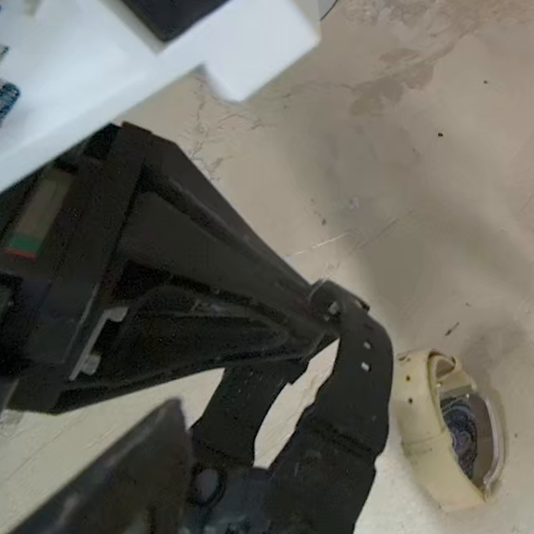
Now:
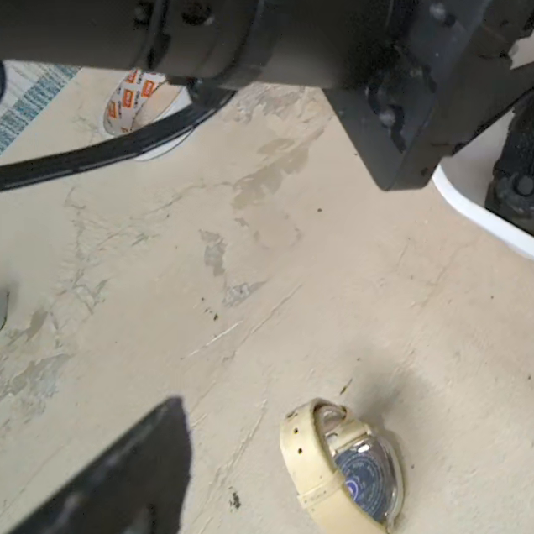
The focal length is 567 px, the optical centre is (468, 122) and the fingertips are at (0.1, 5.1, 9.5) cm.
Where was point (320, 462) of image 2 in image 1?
[430, 417]
